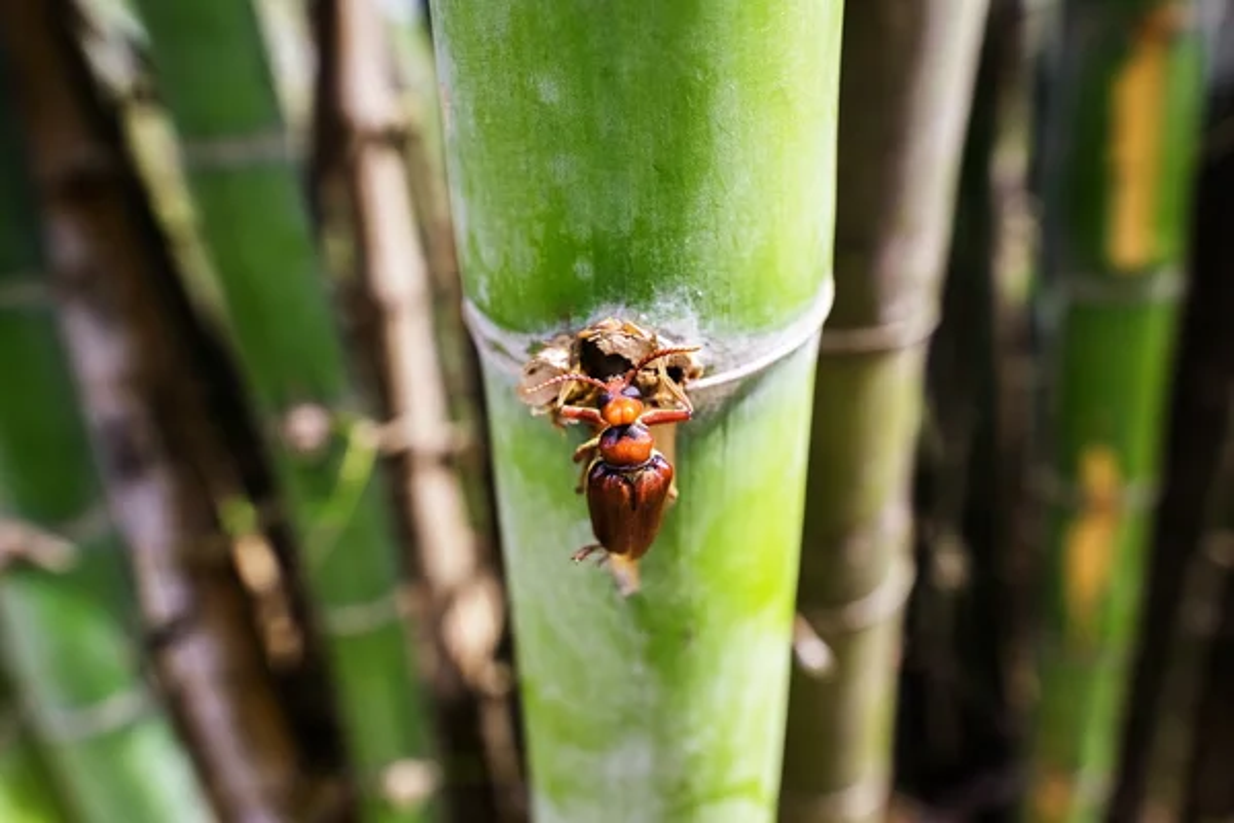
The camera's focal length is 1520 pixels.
- Guess how far the brown beetle seen at column 624, row 468 is from the lens. Give it in centimetres.
= 26.2
- How far is the point at column 741, row 375 from where the picture was taken in centimetres?
= 27.2
- Range to the point at column 502, row 159 in centimetres?
= 25.4
